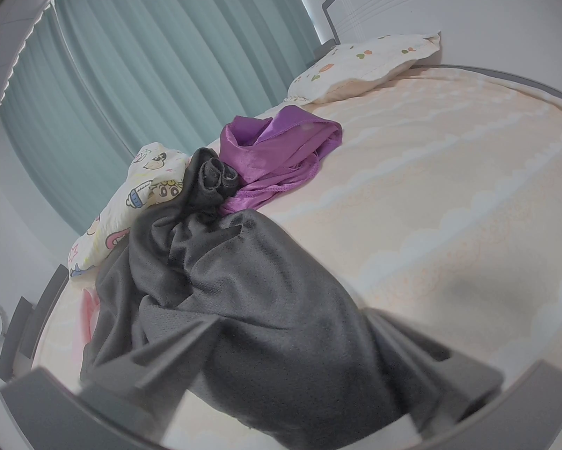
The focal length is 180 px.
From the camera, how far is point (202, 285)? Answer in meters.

0.123 m

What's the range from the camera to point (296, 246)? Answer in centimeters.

12.1 cm

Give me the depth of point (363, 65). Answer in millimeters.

336 mm

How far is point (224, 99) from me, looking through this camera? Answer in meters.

1.121 m

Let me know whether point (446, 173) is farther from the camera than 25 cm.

no

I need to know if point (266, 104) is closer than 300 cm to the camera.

yes

